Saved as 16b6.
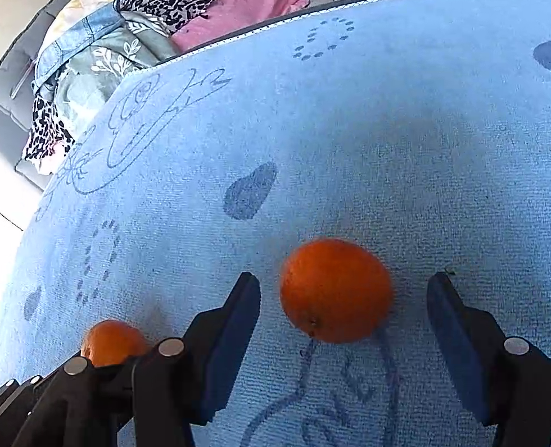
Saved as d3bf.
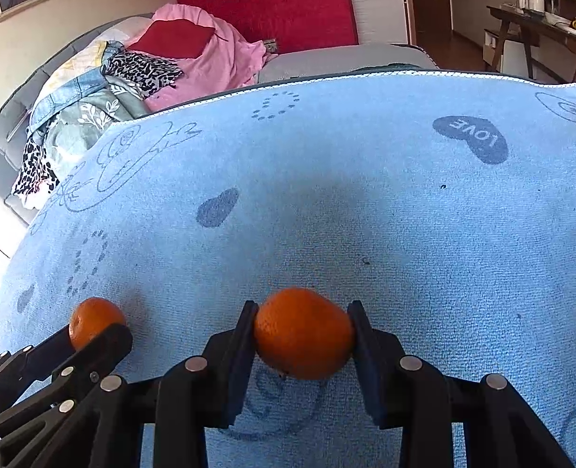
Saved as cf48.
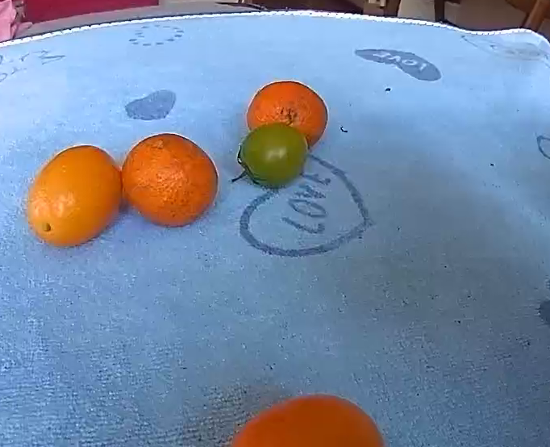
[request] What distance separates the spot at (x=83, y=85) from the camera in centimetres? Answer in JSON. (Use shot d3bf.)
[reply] {"answer_cm": 77.9}
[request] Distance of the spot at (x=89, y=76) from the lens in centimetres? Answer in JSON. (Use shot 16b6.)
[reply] {"answer_cm": 79.6}
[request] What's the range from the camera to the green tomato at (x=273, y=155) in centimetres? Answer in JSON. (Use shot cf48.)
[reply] {"answer_cm": 22.1}
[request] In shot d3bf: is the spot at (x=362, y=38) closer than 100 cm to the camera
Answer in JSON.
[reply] {"answer": false}
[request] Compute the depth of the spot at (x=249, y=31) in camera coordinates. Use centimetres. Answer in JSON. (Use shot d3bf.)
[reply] {"answer_cm": 240.6}
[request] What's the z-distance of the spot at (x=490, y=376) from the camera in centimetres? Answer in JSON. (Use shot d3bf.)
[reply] {"answer_cm": 6.1}
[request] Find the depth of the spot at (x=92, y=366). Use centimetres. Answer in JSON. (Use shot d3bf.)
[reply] {"answer_cm": 9.9}
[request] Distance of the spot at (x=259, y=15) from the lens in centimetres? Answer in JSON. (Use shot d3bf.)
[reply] {"answer_cm": 226.0}
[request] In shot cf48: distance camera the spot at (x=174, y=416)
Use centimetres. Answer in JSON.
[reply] {"answer_cm": 13.7}
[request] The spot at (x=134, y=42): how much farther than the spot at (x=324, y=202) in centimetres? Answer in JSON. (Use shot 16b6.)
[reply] {"answer_cm": 67.1}
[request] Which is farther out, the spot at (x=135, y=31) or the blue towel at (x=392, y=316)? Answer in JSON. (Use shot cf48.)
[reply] {"answer": "spot at (x=135, y=31)"}
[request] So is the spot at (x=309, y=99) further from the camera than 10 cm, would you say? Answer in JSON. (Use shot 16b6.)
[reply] {"answer": true}
